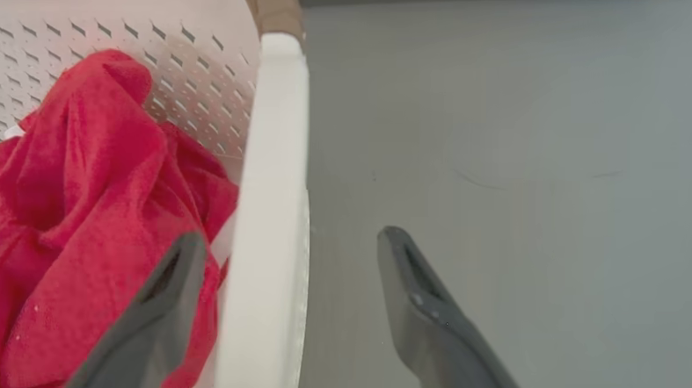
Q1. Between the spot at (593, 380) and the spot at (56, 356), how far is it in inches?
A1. I get 9.6 inches.

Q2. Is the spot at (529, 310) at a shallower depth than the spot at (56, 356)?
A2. no

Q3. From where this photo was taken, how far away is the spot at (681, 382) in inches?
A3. The spot at (681, 382) sits about 9.2 inches away.

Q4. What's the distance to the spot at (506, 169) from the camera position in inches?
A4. 10.6 inches, roughly.

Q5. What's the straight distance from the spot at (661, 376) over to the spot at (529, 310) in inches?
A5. Close to 2.5 inches.

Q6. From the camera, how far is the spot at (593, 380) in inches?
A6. Looks like 9.4 inches.

